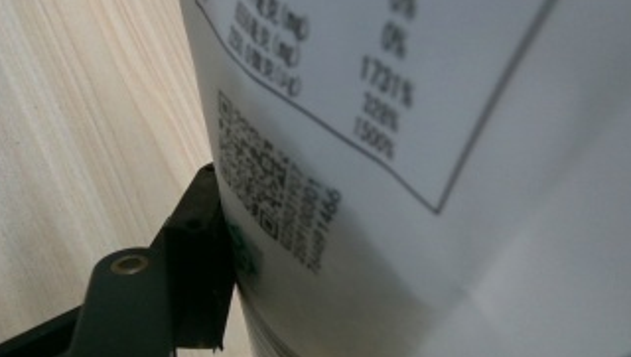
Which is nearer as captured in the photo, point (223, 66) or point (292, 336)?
point (223, 66)

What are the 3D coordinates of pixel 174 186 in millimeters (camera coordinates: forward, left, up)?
(205, 68, -4)

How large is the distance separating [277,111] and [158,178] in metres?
0.156

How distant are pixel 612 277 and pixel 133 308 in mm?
63

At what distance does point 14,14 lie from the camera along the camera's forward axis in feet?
0.538

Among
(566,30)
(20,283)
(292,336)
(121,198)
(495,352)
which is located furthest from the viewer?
(121,198)

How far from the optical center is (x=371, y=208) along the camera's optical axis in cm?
5.6

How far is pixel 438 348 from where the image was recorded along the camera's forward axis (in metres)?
0.063

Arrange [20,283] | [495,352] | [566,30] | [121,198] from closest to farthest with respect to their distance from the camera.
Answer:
[566,30] → [495,352] → [20,283] → [121,198]

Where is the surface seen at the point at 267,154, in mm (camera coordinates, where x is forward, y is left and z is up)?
(63, 7, 4)

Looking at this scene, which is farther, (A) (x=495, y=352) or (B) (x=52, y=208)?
(B) (x=52, y=208)

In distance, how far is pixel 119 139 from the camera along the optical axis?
0.614 feet

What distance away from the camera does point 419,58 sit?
44 mm

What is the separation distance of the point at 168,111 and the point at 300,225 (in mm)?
177

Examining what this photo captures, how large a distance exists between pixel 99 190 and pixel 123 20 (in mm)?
99

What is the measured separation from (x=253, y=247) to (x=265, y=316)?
0.019m

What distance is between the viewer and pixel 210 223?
0.086m

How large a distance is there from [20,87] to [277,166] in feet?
0.473

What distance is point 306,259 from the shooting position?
6.9cm

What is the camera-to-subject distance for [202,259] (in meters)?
0.084

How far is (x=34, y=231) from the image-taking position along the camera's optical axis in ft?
0.468

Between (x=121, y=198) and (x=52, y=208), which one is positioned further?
(x=121, y=198)

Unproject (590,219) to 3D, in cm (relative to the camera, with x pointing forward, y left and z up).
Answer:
(4.2, -2.6, -0.4)
